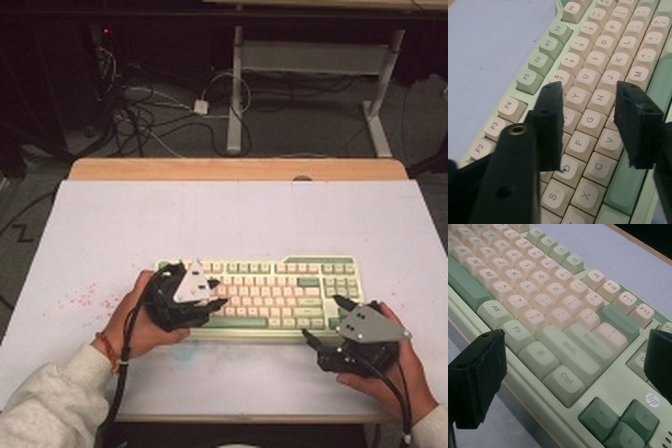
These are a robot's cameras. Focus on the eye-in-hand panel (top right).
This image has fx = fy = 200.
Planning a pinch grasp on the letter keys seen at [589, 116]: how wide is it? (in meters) 0.016 meters
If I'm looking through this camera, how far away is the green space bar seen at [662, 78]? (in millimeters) 149 millimeters
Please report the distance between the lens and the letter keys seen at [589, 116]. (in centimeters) 14.7 centimeters
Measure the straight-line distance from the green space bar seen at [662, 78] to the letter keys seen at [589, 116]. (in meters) 0.061 meters
